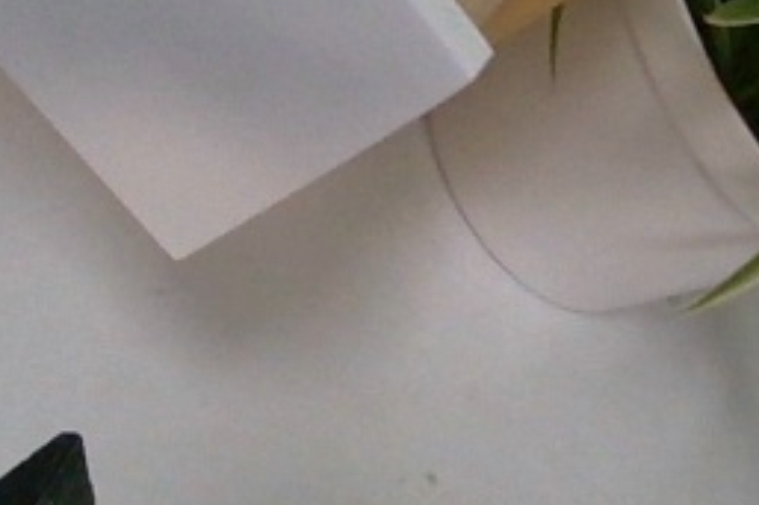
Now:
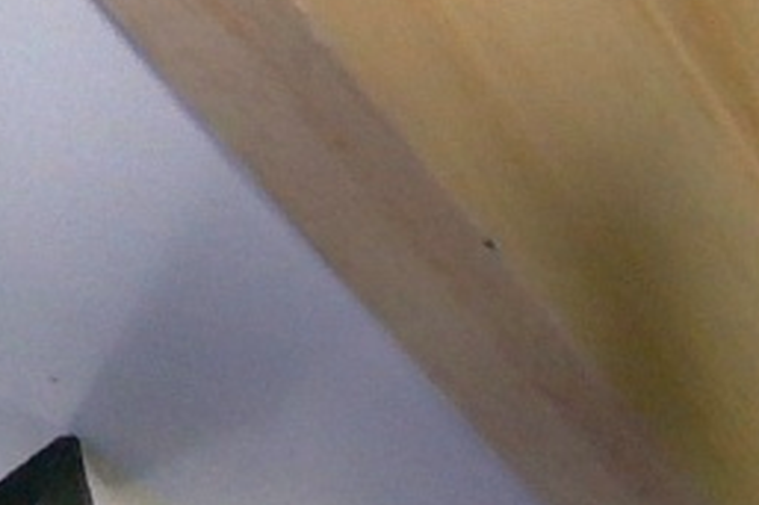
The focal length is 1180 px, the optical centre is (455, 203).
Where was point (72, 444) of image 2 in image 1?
on the gripper
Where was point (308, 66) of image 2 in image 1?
out of view
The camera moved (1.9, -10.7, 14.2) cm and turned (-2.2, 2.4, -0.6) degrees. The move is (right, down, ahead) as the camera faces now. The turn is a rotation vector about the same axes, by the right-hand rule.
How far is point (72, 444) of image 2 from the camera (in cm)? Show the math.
Match in image 1: it moves with the camera, so can't triangulate
Depth by eye ≈ 9.4 cm
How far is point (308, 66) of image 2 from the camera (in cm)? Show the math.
Match in image 1: out of view, so can't triangulate
Depth by eye ≈ 6.4 cm
